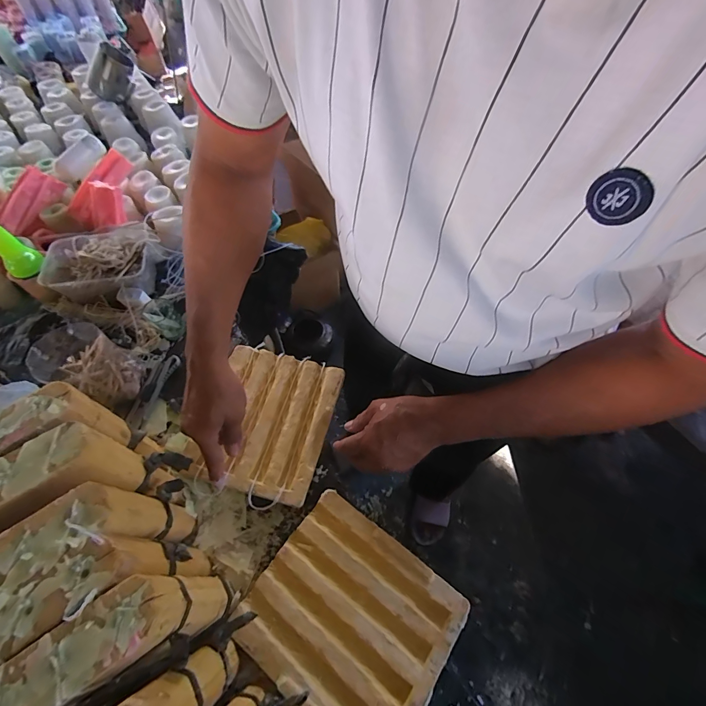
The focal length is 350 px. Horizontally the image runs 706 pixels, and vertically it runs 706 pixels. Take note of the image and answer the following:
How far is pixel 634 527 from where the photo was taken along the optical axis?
1.254 meters

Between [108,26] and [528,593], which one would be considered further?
[108,26]

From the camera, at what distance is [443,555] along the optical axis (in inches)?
45.55

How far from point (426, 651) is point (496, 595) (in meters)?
0.893

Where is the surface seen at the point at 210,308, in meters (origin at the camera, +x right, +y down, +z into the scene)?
(-0.168, -0.053, 0.418)

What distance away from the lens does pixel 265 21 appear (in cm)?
20.2

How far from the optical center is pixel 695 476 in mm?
1270

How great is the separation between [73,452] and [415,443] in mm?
340

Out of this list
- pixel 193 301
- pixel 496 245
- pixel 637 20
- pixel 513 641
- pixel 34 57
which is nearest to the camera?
pixel 637 20

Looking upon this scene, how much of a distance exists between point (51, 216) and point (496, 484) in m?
1.446

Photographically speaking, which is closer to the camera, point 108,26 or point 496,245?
point 496,245

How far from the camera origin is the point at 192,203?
0.391 m

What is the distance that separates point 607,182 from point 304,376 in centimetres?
46.1

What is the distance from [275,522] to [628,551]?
129.8 centimetres

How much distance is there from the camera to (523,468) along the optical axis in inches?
50.35

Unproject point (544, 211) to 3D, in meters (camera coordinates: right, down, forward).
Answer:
(0.103, -0.076, 0.190)

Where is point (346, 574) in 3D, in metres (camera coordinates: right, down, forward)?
(-0.008, 0.268, 0.429)

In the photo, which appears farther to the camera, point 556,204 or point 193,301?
point 193,301

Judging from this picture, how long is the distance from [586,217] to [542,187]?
0.027 meters

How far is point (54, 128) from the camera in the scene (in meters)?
0.950

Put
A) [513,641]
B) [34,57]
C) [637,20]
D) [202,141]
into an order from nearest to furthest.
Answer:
[637,20] → [202,141] → [513,641] → [34,57]

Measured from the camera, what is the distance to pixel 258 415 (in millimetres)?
538

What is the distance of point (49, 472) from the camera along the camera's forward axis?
1.007ft
